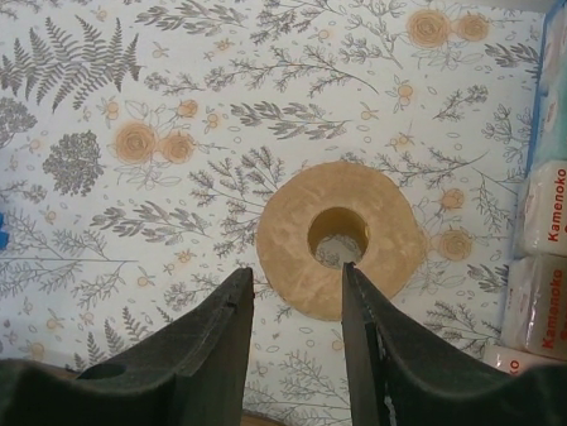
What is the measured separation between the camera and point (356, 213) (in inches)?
12.67

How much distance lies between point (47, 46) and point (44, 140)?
0.10 m

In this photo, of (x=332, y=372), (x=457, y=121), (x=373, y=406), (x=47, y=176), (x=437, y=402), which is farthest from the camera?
(x=47, y=176)

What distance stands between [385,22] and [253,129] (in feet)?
0.53

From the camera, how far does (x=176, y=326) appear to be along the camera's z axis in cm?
9.9

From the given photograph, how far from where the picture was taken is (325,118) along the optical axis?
0.45m

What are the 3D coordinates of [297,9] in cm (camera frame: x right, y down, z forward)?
(1.3, -19.4, 47.2)

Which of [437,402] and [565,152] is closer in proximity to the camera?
[437,402]

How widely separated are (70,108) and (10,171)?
0.08 meters

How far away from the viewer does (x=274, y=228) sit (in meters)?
0.33

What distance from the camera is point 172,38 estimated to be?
48.0cm

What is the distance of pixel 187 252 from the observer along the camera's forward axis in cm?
43.8

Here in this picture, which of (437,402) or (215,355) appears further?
(215,355)

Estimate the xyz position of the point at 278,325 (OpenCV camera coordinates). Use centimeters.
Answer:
(-0.4, 9.5, 41.8)

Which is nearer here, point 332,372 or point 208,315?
point 208,315

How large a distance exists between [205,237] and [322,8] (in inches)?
9.53

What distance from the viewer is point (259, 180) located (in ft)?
1.46

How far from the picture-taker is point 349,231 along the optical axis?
395mm

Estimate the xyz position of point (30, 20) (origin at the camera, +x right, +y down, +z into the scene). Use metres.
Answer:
(-0.252, -0.192, 0.501)

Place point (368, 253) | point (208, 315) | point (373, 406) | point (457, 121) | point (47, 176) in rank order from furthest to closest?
point (47, 176), point (457, 121), point (368, 253), point (208, 315), point (373, 406)

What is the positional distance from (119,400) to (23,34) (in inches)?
21.68

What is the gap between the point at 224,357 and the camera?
9.4cm

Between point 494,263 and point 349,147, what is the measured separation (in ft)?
0.52
